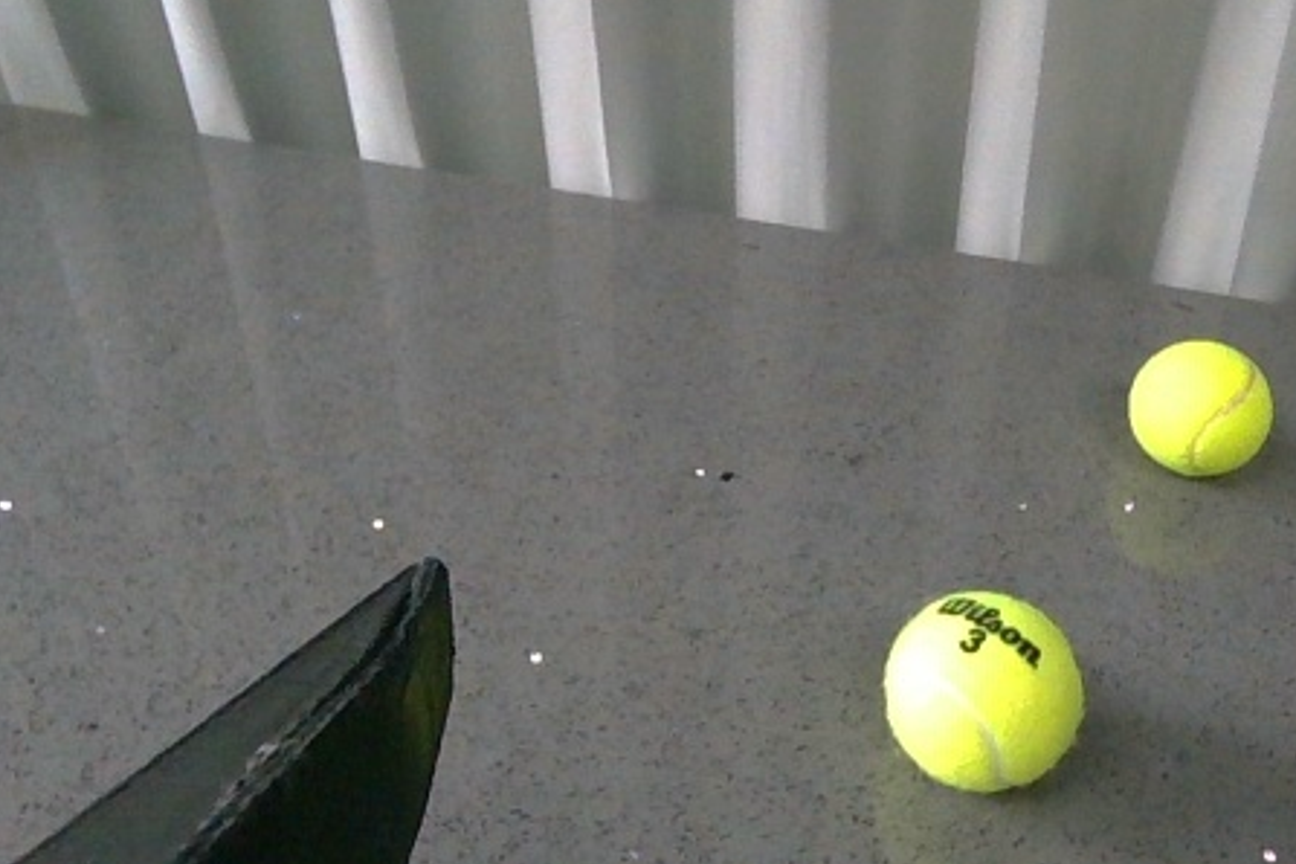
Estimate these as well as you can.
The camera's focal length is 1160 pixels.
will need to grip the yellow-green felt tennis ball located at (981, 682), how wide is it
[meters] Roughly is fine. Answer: About 0.07 m
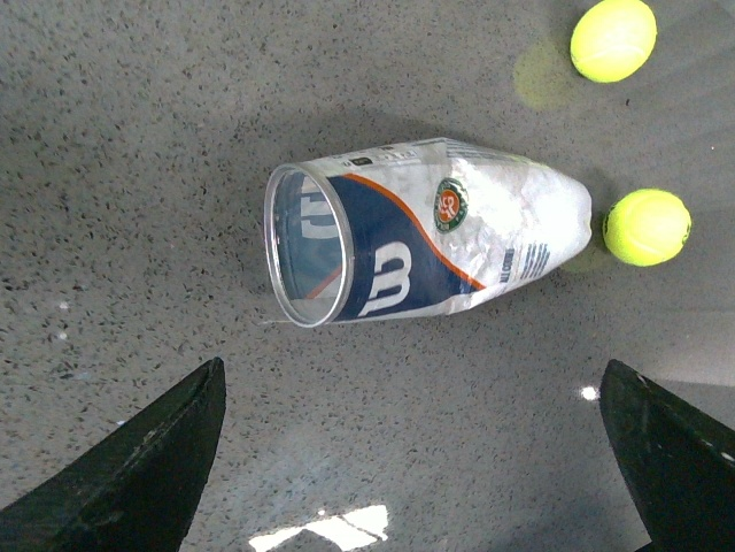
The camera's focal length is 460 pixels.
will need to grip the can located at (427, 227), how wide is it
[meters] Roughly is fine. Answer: About 0.08 m
